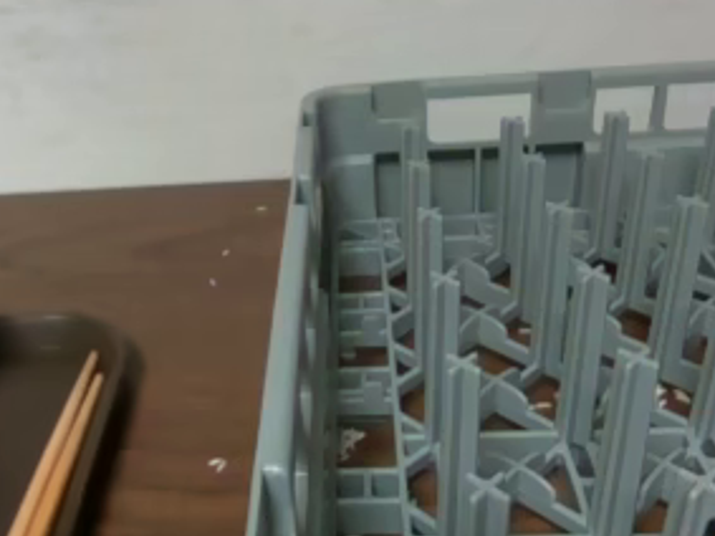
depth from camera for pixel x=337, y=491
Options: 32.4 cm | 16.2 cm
32.4 cm
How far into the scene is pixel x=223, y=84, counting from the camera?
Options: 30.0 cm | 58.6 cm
58.6 cm
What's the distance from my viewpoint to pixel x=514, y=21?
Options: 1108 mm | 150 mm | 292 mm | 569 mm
569 mm
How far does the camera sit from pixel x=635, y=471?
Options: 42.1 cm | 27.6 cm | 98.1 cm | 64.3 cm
27.6 cm
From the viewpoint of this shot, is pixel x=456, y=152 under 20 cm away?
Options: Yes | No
No
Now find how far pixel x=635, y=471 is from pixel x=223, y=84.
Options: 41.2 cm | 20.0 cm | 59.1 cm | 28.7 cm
41.2 cm
